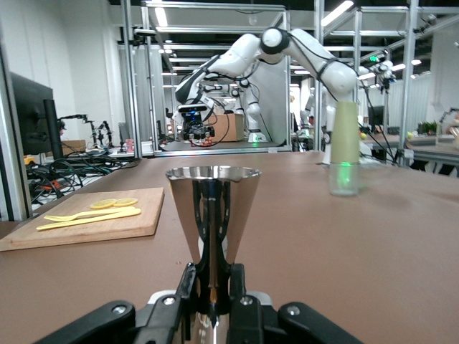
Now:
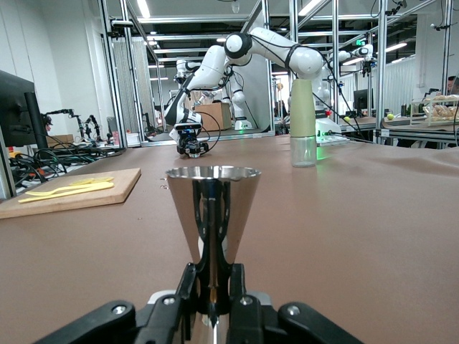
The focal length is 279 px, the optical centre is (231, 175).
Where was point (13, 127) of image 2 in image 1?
[30, 135]
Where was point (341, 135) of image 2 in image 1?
[371, 157]
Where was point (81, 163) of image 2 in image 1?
[96, 174]
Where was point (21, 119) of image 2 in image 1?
[38, 126]
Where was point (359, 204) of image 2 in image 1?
[441, 259]
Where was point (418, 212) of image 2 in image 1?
out of view
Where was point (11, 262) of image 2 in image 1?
[33, 327]
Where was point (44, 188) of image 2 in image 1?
[63, 209]
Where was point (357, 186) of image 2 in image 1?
[422, 229]
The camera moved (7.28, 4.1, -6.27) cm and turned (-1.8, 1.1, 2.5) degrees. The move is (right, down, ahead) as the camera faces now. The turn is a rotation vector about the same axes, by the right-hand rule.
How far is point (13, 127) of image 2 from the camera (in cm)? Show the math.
In image 1: (30, 135)
Lens distortion: small
Without the rotation = (30, 135) rotated by (1.8, -1.1, -2.5) degrees = (19, 134)
Shift in y = 134 − 127 = 7 px, too small to triangulate
Estimated depth ≈ 117.1 cm
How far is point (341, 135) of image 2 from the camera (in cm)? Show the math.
In image 1: (371, 157)
Lens distortion: small
Without the rotation = (371, 157) rotated by (1.8, -1.1, -2.5) degrees = (364, 142)
Shift in x = 364 − 341 = 23 px
Pixels from centre = 364 − 231 = 133 px
Depth = (focal length × move right − pixels from centre × move ahead) / shift = (279 × 7.28 − 133 × (-6.27)) / 23 = (2031.12 − (-833.91)) / 23 = 2865.03 / 23 = 124.6 cm
